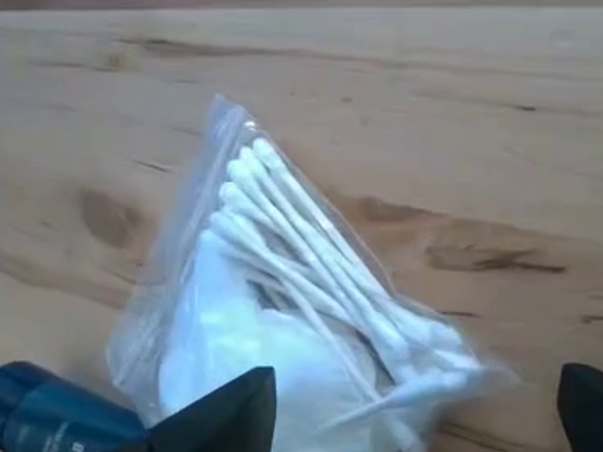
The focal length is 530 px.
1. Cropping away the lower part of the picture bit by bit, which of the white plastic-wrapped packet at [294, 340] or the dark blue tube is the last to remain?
The white plastic-wrapped packet.
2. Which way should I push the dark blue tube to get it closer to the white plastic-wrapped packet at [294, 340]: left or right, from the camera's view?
Right.
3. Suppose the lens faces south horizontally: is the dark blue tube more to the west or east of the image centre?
East.
